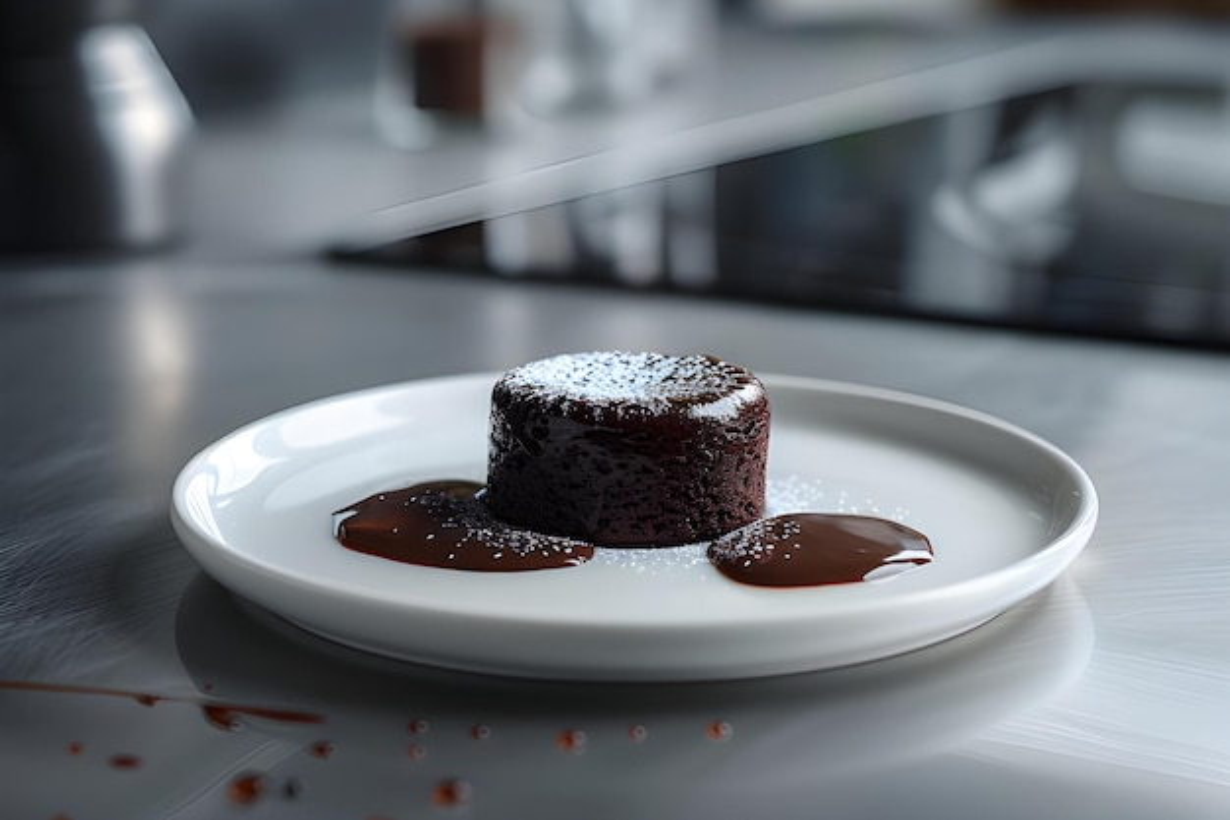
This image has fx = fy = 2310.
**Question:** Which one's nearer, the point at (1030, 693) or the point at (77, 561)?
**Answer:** The point at (1030, 693)

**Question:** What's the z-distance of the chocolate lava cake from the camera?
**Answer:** 22.8 inches

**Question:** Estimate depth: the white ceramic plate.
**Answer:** 21.6 inches

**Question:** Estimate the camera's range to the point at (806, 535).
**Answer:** 22.6 inches

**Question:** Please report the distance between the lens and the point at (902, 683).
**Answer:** 20.5 inches

